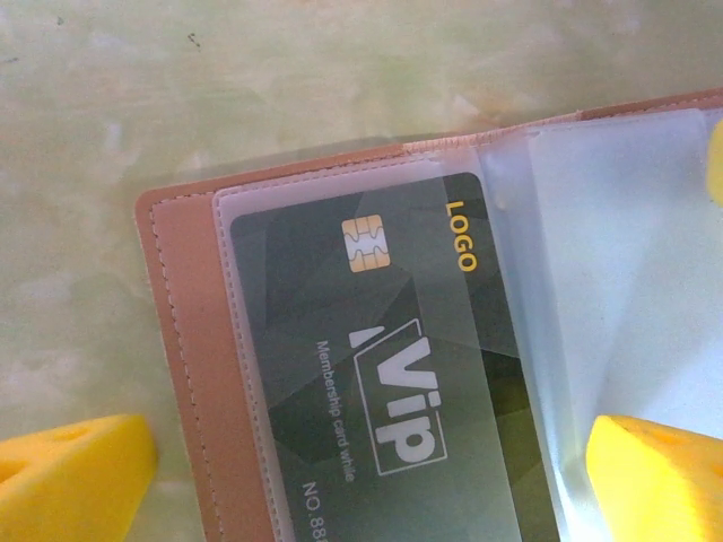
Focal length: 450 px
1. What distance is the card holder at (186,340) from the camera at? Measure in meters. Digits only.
0.094
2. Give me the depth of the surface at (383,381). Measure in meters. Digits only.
0.092
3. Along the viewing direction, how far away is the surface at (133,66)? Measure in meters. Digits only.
0.100
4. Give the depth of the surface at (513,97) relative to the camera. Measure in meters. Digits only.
0.109
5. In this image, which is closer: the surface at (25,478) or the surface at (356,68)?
surface at (25,478)
